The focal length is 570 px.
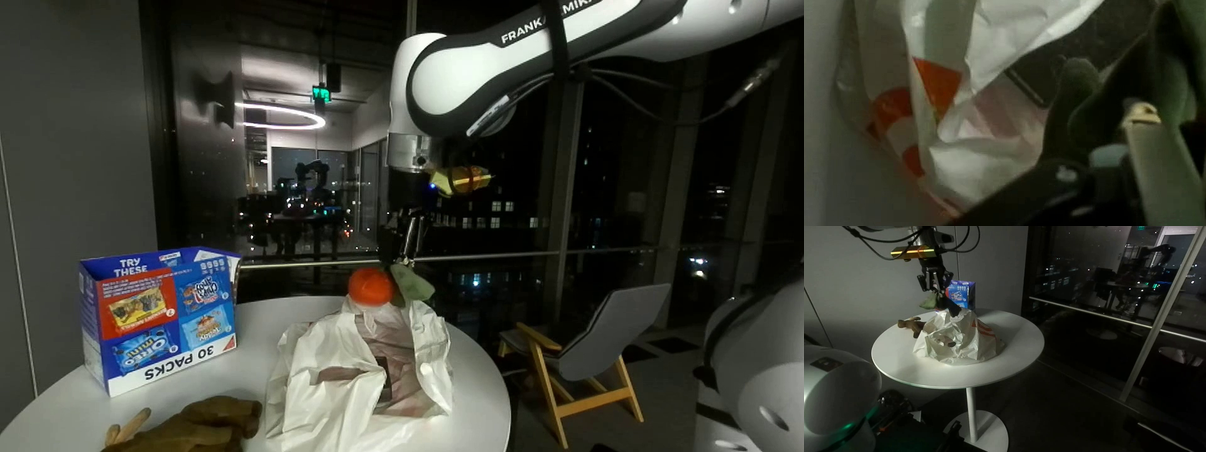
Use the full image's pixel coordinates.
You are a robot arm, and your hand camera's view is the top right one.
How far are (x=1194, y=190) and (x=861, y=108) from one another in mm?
431

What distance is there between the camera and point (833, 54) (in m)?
0.492

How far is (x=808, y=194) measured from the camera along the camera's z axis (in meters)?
0.580

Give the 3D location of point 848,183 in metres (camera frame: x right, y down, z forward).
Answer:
(-0.146, 0.065, 0.563)

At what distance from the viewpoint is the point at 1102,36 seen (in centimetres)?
37.9

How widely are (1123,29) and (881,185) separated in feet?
0.959

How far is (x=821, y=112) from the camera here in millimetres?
526

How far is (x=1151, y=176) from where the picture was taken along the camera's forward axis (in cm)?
10.8

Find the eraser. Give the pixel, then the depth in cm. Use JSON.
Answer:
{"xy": [1102, 39], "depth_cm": 37.9}

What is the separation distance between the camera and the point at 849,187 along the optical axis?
0.565m

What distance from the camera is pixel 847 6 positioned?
465 mm

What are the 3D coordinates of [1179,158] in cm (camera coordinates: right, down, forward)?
(3.6, 0.9, 11.6)

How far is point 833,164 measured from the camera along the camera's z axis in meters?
0.554

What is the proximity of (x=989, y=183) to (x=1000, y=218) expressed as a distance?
0.261 m

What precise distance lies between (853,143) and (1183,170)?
460mm
